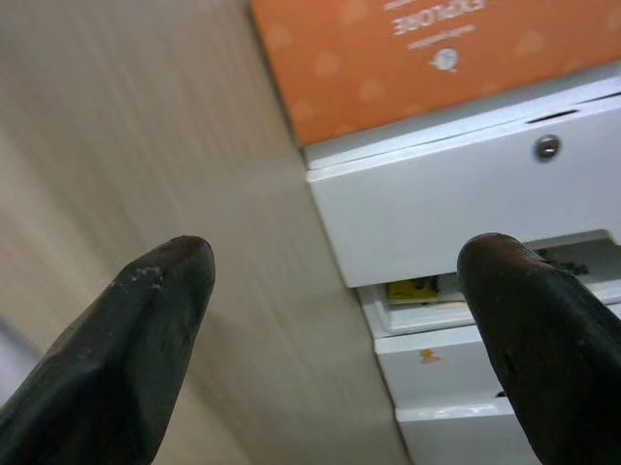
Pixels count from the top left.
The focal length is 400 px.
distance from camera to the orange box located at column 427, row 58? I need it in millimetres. 321
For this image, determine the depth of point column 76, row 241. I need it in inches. 4.7
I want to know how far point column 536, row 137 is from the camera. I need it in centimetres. 33.2
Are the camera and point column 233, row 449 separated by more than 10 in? no
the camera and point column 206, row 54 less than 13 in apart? yes
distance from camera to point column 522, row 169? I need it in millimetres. 350
